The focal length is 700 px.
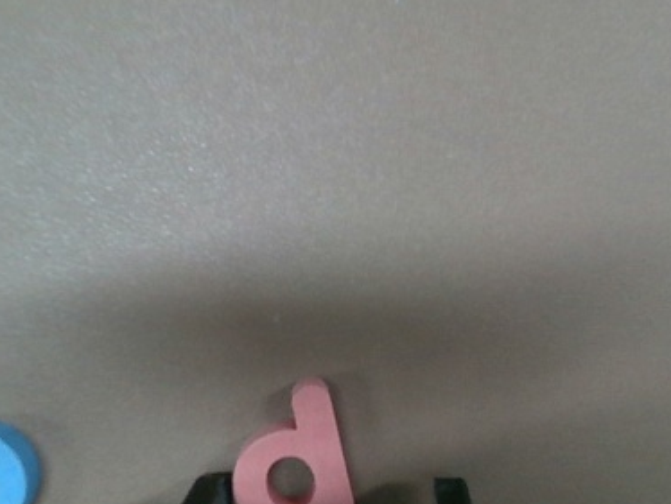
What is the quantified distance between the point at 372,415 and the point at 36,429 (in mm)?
73

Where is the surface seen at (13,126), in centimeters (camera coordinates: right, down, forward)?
(-6.8, -2.7, 15.1)

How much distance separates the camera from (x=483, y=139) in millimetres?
163

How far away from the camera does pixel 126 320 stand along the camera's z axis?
15.4 cm

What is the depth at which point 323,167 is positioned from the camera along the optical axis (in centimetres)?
15.9

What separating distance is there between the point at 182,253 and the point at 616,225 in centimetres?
10.3

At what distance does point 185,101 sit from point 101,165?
23 mm

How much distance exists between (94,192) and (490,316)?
94 millimetres

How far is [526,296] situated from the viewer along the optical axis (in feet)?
0.539

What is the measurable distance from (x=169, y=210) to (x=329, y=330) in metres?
0.044

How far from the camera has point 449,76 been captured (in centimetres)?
16.2

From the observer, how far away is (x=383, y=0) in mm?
160

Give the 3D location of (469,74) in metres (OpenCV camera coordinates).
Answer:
(0.032, -0.042, 0.162)

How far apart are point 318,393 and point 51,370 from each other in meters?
0.058

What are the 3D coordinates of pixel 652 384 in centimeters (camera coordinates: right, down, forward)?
(7.9, 3.3, 16.8)

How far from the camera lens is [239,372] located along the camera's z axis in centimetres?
15.7

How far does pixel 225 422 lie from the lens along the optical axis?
15.7 centimetres

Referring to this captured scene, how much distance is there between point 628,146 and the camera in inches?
6.56
